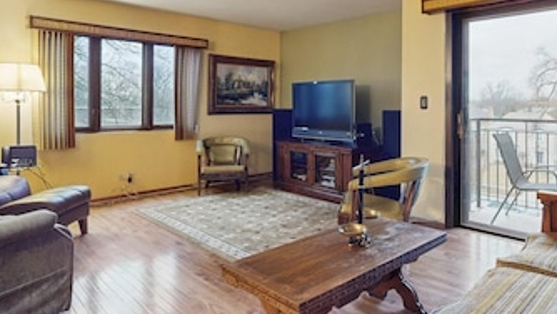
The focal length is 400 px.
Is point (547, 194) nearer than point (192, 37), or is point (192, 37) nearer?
point (547, 194)

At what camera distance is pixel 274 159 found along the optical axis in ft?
19.2

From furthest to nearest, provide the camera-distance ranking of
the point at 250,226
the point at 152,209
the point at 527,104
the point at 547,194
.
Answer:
the point at 152,209, the point at 250,226, the point at 527,104, the point at 547,194

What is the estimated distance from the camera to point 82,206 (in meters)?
3.62

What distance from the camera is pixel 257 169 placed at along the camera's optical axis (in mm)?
6362

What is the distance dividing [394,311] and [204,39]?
4.40 m

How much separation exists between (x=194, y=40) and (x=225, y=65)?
2.05ft

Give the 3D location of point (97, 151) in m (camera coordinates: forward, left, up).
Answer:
(5.05, 2.04, 0.11)

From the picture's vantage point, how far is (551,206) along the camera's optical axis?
229 centimetres

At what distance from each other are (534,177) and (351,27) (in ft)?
9.56

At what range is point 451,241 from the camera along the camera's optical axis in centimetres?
334

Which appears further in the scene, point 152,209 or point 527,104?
point 152,209

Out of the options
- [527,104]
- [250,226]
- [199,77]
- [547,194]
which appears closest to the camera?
[547,194]

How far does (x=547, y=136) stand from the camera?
3659mm

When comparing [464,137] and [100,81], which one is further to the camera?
[100,81]

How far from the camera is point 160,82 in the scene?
544 cm

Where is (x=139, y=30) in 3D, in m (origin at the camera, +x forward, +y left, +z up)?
(5.04, 1.65, 1.56)

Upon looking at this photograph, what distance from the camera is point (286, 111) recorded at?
588 cm

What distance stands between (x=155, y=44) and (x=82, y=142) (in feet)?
4.72

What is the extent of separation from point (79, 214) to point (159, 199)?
64.1 inches

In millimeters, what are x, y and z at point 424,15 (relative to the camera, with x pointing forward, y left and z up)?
(3565, -1402, 1350)

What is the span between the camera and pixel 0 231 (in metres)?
2.16

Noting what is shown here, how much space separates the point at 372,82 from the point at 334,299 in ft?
12.6
